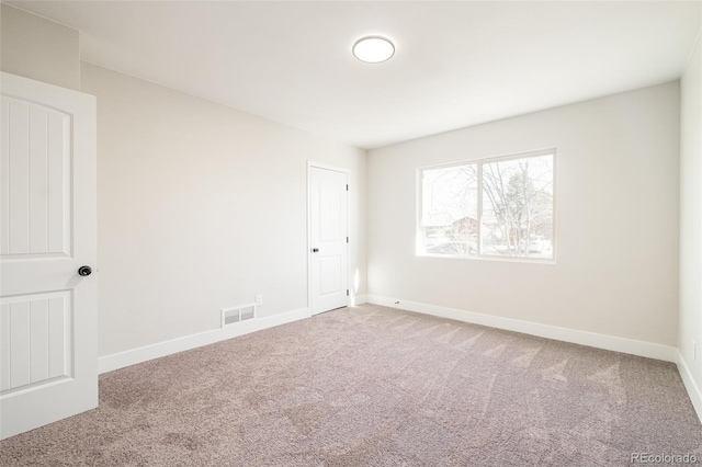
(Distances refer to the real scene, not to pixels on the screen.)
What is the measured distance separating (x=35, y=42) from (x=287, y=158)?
97.8 inches

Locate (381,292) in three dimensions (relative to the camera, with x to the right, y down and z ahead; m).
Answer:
(0.51, 1.00, 5.23)

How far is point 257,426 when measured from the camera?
75.8 inches

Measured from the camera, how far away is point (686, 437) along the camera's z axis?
6.00 feet

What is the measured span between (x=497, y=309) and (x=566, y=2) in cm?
320

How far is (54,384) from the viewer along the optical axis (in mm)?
2006

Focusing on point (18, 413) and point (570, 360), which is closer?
point (18, 413)

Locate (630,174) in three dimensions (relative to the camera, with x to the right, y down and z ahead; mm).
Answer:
(2785, -586, 3080)

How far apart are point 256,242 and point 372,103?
7.01ft

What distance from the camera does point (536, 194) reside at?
146 inches

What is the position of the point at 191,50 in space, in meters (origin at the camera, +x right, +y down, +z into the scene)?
(-1.27, -1.45, 2.46)

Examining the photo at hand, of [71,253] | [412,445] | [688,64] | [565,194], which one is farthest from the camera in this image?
[565,194]

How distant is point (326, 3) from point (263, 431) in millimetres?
2671

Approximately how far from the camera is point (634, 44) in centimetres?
233

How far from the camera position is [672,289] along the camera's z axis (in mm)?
2887

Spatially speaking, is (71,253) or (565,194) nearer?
(71,253)

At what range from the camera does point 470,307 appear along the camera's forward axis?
13.8 ft

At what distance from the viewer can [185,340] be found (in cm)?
318

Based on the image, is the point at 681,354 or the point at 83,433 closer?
the point at 83,433

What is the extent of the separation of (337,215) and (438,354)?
102 inches

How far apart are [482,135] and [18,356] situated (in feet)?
15.9

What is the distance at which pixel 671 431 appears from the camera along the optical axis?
6.20 feet

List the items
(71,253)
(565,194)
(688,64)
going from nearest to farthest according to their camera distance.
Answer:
(71,253), (688,64), (565,194)
